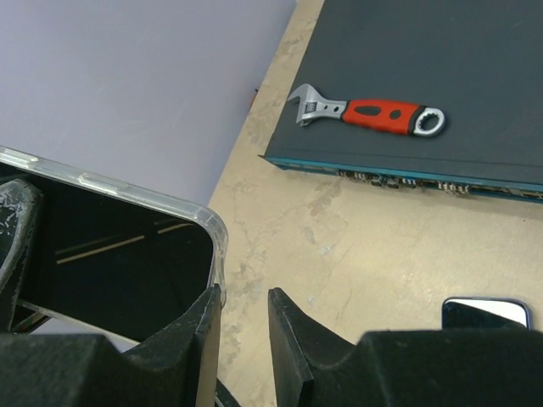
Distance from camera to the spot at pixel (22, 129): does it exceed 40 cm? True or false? true
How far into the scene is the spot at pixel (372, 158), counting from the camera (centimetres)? 44.1
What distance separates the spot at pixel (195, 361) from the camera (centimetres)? 7.4
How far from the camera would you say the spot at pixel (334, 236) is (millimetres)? 498
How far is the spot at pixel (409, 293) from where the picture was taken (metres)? 0.402
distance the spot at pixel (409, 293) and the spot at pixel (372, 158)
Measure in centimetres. 15.7
